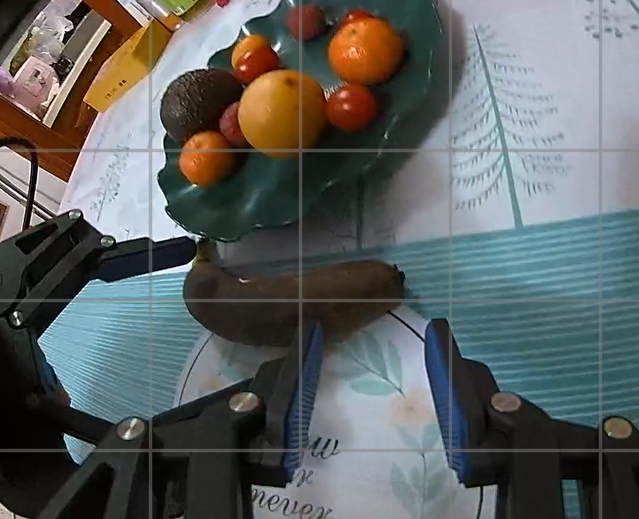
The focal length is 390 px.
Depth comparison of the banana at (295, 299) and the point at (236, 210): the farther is the point at (236, 210).
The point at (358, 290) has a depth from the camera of 16.0 cm.
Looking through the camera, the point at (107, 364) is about 30.2 cm away.
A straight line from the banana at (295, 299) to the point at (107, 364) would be 24.0 cm long.
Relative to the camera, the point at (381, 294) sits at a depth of 16.0 cm.
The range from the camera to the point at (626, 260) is 12.0 cm.
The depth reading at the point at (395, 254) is 18.2 cm.
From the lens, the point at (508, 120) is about 16.9 cm away.
